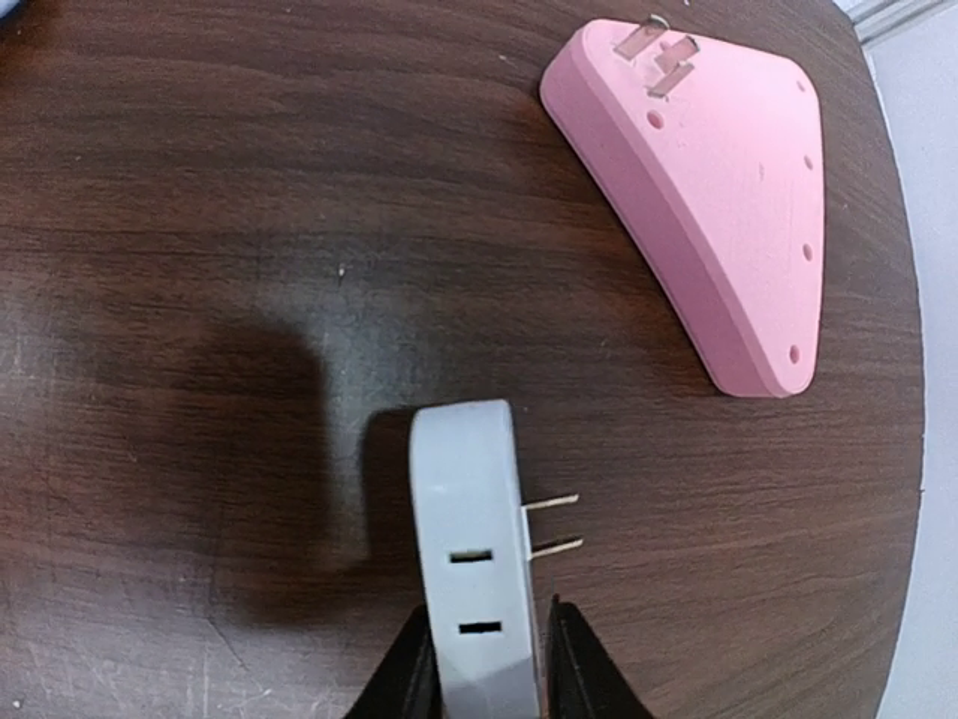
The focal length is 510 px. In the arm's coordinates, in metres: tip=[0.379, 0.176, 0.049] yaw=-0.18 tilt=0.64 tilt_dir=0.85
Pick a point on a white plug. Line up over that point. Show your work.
White plug: pixel (467, 539)
Going straight down, the gripper lands at: (494, 628)
Gap right in the picture ≈ -0.010 m
Gap up in the picture ≈ 0.024 m
Picture right, in the arm's axes = (cos(yaw), sin(yaw)) = (cos(-0.18), sin(-0.18)) = (0.984, -0.179)
Picture up, in the arm's axes = (-sin(yaw), cos(yaw)) = (0.179, 0.984)
Move = gap right · picture right + gap up · picture up = -0.010 · (0.984, -0.179) + 0.024 · (0.179, 0.984) = (-0.006, 0.025) m
Target = tip + move = (0.379, 0.176) + (-0.006, 0.025) = (0.373, 0.201) m
Length of the move = √((-0.006)² + 0.025²) = 0.026 m
Already lined up (within 0.02 m)? 0.026 ≥ 0.02, so no
